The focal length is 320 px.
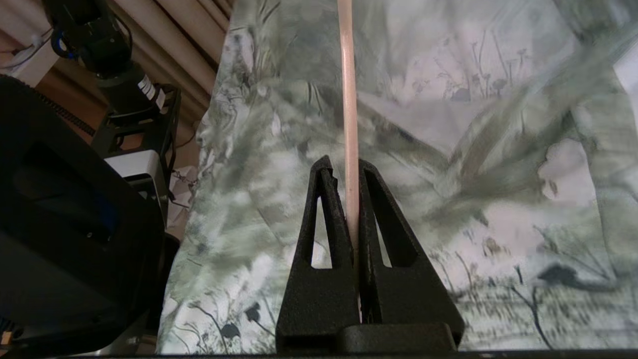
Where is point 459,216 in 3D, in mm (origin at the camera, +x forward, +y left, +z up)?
(238, -103, -28)

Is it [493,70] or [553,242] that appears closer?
[553,242]

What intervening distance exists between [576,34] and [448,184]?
160mm

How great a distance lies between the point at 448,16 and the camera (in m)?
0.331

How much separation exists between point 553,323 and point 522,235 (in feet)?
0.185

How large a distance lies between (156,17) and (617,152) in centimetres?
141.8

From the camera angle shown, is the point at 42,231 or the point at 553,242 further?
the point at 42,231

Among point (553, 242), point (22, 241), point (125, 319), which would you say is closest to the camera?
point (553, 242)

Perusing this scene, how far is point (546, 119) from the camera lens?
9.48 inches

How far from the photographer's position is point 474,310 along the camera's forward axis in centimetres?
19.8

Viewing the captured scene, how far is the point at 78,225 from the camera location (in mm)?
390

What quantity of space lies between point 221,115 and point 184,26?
3.268 ft

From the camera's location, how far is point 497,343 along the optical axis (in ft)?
0.594

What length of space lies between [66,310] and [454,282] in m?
0.405

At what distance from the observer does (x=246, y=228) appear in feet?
1.135

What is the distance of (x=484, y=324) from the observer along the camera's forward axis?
190mm

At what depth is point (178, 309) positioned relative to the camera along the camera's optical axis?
1.072ft

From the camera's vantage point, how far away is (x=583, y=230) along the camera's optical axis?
191 mm

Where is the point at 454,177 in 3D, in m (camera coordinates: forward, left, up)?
(0.255, -0.107, 0.001)

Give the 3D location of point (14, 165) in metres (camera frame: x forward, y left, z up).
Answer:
(0.286, 0.270, 0.013)

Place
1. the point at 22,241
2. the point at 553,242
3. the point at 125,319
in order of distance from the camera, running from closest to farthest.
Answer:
the point at 553,242 < the point at 22,241 < the point at 125,319

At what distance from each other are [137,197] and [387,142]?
358mm

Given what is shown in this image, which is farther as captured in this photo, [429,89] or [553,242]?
[429,89]
